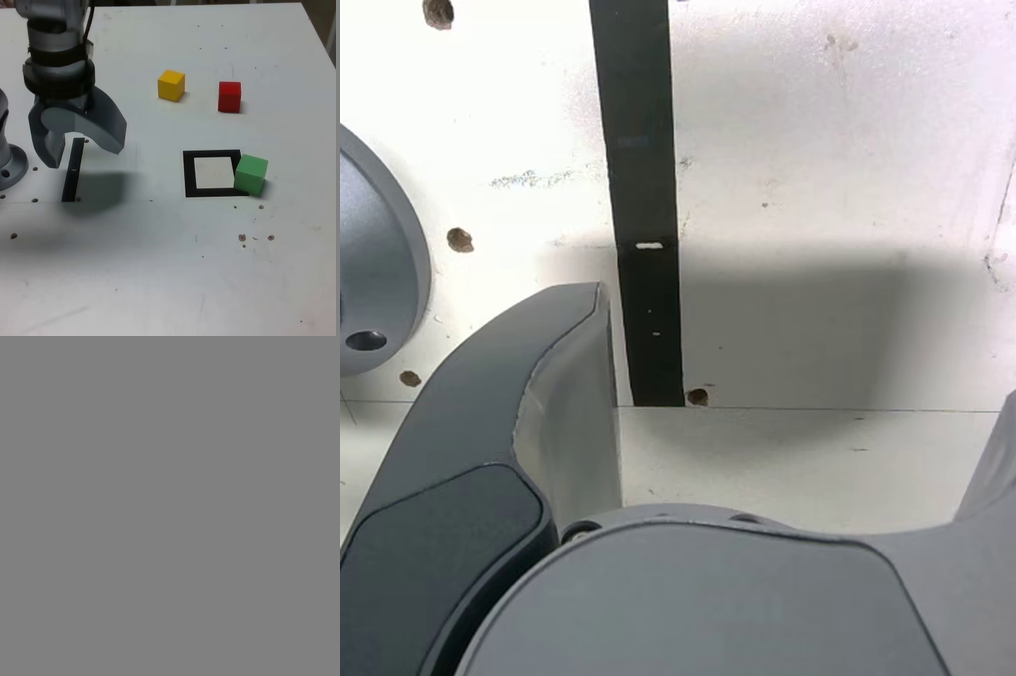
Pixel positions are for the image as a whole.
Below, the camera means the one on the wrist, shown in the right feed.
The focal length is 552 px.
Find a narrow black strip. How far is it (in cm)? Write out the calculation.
Position in the image: (642, 211)
Opposite edges: (611, 205), (675, 200)
Size in the image = √((675 - 611)² + (205 - 200)²) = 64 px
True size ≈ 2.0 cm
Depth = focal length × true size / size in the image = 552 × 2.0 / 64 = 17.2 cm
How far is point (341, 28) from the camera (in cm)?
15.0
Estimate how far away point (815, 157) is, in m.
0.154
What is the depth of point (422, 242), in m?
0.184
